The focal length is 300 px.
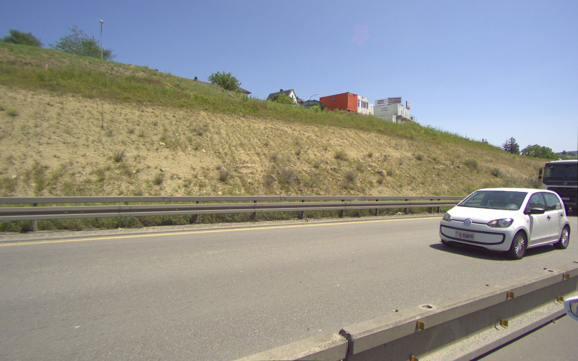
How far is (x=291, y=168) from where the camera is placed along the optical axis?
18042mm

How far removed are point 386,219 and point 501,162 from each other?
3379cm

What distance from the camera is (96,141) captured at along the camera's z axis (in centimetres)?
1402

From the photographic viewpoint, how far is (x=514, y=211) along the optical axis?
6.63 metres

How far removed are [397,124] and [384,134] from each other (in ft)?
18.1

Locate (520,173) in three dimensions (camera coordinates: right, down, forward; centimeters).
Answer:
(2751, -108, 3557)

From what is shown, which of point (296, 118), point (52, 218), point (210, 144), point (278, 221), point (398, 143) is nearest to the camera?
point (52, 218)

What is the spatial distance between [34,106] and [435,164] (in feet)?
96.4

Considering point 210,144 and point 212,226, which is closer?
point 212,226

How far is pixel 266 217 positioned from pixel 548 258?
7546mm

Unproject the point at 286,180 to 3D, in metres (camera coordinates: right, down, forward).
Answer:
(-0.25, -0.09, 16.61)

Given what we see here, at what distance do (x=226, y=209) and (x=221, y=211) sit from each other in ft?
1.65

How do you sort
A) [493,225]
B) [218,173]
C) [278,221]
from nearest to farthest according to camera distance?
1. [493,225]
2. [278,221]
3. [218,173]

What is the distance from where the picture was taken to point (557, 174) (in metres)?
18.2

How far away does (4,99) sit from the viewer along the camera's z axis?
14306 millimetres

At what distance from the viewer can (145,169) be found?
44.3 feet

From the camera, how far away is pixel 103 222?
8173mm

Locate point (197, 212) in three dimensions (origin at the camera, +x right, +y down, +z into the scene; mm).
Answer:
(-2972, 901, 9380)

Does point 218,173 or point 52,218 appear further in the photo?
point 218,173

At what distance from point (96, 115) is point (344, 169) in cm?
1491

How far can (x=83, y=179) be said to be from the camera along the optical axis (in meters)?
11.7

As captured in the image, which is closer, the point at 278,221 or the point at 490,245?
the point at 490,245

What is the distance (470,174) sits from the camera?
28.7m
